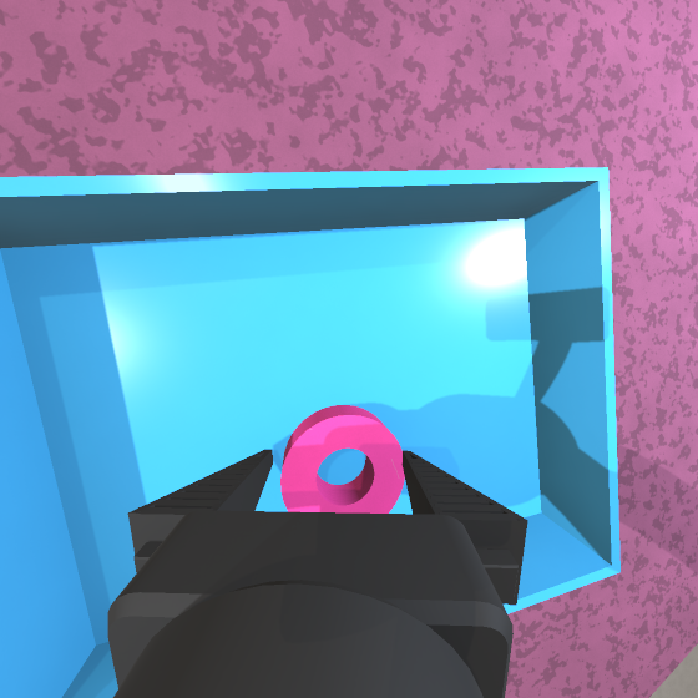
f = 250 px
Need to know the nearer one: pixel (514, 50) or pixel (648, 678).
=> pixel (514, 50)
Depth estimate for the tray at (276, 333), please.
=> 14.4 cm
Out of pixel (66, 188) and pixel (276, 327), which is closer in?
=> pixel (66, 188)
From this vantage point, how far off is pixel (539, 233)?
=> 16.0 cm
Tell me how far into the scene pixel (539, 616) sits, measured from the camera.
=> 19.7 cm
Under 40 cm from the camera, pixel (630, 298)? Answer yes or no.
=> yes
